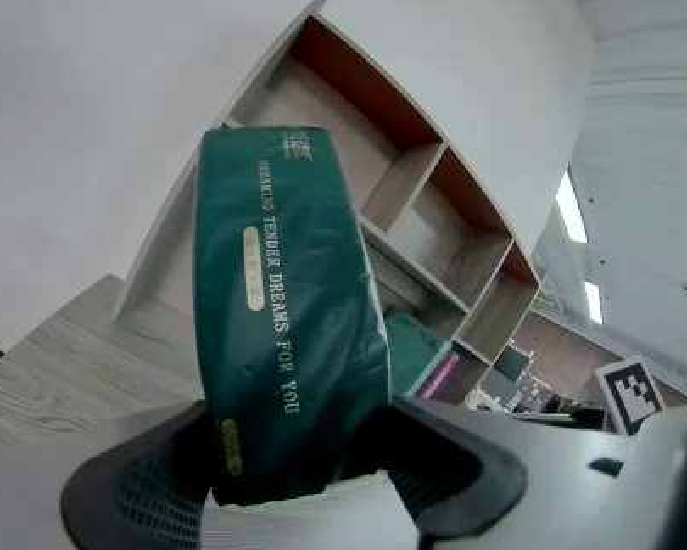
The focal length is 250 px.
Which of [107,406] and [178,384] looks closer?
[107,406]

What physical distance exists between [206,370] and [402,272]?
56.4cm

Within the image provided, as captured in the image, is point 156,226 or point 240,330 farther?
point 156,226

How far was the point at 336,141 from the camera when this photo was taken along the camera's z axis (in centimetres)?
47.5

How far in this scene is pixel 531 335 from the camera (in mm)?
2754

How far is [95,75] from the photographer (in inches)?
9.84

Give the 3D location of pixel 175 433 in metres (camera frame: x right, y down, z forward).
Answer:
(-0.053, 0.052, 0.064)

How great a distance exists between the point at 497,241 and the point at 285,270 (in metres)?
0.65

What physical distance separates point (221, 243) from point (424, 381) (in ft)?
1.78

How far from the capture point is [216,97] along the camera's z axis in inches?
14.15

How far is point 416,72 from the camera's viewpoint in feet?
1.63

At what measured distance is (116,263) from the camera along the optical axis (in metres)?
0.36

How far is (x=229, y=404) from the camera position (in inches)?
3.20

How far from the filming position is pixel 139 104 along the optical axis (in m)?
0.31

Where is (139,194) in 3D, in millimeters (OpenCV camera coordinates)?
(-349, -146, 350)

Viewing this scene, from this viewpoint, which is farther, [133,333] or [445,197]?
[445,197]

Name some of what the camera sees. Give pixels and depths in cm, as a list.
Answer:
- pack (277, 326): 9.4 cm

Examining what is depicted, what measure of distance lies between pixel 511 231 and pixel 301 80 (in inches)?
21.80
